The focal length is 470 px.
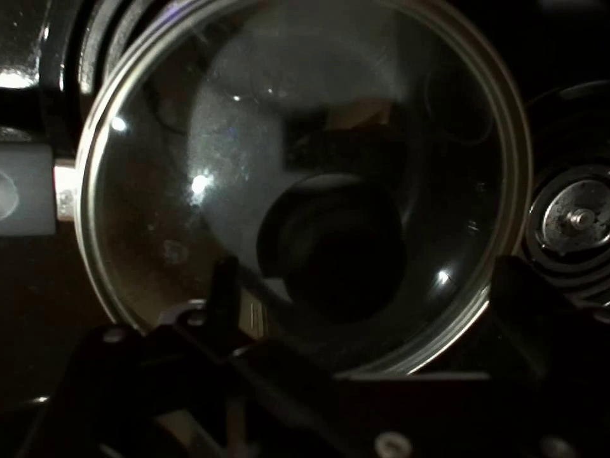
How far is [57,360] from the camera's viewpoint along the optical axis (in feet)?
1.01

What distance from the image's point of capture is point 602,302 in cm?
37.7

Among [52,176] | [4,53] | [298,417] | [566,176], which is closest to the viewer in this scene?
[298,417]

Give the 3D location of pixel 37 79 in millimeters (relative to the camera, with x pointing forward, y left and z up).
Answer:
(242, 143, 80)

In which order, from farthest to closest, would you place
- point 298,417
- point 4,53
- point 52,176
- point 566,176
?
point 566,176 > point 4,53 > point 52,176 > point 298,417

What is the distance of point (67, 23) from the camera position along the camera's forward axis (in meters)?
0.23

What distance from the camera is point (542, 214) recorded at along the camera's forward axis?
32.9 centimetres

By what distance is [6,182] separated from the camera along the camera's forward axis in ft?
0.55

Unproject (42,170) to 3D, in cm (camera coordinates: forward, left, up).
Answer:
(16.9, 9.8, 2.2)

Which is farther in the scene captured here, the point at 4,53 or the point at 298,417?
the point at 4,53

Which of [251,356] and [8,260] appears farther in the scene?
[8,260]

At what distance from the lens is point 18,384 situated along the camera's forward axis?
308mm

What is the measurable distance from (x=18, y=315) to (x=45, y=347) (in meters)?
0.03

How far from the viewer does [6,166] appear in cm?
16.5

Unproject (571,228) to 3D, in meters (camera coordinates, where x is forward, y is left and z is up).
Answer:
(0.336, -0.186, 0.000)

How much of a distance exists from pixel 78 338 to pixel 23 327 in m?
0.03

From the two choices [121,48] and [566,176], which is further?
[566,176]

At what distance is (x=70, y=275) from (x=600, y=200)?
14.09 inches

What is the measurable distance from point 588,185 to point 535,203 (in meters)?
0.04

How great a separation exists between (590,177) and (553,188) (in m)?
0.03

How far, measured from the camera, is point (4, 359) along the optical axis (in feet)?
0.98

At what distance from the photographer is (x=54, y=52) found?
0.24m

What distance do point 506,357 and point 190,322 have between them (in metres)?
0.34
